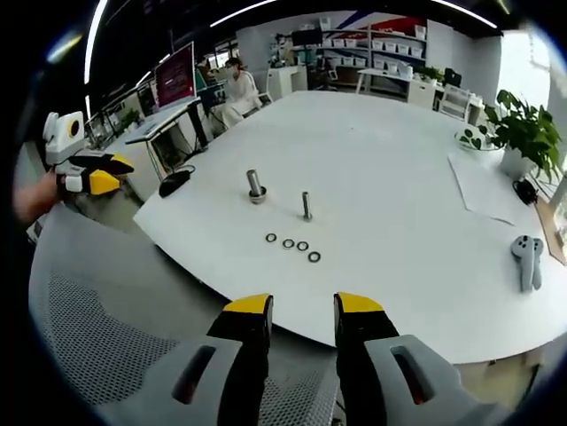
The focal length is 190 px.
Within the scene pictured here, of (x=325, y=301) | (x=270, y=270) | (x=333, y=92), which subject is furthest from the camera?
(x=333, y=92)

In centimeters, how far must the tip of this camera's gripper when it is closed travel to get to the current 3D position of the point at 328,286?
13.2

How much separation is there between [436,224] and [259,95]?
2.713 m

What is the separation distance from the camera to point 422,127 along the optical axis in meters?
0.567

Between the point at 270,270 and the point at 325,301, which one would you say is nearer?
the point at 325,301

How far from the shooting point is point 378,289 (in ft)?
0.748

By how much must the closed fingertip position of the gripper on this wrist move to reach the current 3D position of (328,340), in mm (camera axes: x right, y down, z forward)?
(32, 107, 65)

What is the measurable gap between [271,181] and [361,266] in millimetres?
266

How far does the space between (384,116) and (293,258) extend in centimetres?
70.1

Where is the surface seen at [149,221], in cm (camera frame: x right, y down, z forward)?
(-39.0, 2.6, 39.0)

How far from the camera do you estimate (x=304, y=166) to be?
1.449ft

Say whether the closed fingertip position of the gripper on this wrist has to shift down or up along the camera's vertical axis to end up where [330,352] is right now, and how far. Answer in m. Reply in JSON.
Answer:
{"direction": "down", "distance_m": 0.121}

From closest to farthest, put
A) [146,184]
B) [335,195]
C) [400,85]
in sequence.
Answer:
[335,195] → [146,184] → [400,85]

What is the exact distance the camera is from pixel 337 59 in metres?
4.086

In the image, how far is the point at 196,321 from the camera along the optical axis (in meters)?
0.222

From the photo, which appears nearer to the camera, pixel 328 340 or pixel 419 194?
pixel 328 340

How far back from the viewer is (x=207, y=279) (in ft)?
0.888

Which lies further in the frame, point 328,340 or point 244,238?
point 244,238

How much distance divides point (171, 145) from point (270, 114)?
7.510 ft

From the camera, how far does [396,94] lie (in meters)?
3.667

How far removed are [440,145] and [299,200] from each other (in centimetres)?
55.7

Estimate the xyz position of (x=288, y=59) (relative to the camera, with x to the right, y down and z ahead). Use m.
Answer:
(-0.158, -4.042, 3.751)

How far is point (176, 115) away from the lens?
19.67 inches

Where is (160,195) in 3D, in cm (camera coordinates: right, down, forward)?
(-39.2, -4.7, 44.5)

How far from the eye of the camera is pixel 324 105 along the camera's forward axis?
781 millimetres

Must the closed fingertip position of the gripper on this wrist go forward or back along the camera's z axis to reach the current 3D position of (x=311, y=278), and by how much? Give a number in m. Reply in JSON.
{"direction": "forward", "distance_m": 0.129}

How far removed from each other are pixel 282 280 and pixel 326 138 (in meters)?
0.441
